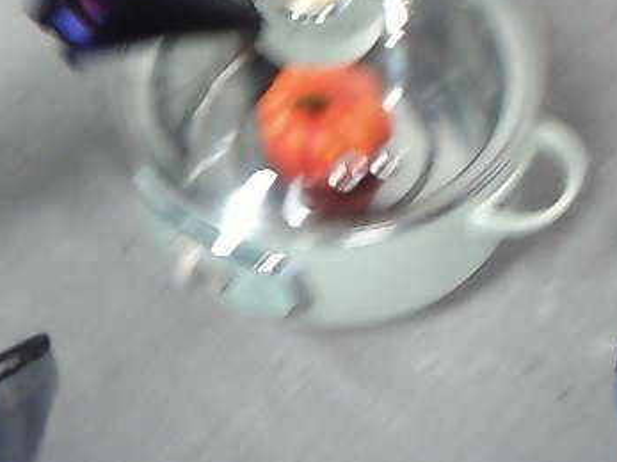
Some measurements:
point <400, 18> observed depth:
520 millimeters
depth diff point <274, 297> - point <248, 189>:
-83 millimeters
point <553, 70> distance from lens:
592 millimeters
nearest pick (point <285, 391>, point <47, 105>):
Point <285, 391>
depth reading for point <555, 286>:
515 millimeters
